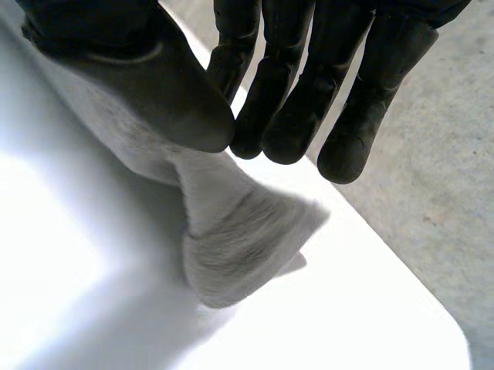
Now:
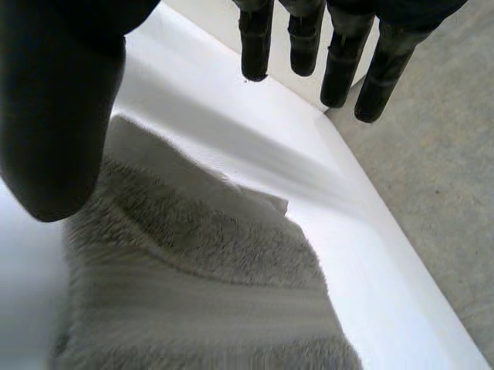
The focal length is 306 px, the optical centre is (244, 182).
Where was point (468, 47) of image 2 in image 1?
out of view
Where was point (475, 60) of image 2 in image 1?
out of view
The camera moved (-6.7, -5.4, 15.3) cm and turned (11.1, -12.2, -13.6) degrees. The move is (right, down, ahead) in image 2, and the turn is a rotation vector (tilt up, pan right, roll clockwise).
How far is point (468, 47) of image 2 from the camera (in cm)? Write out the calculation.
In image 1: out of view, so can't triangulate
Estimated depth ≈ 58.8 cm
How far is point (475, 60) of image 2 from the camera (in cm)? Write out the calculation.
In image 1: out of view, so can't triangulate
Estimated depth ≈ 57.8 cm
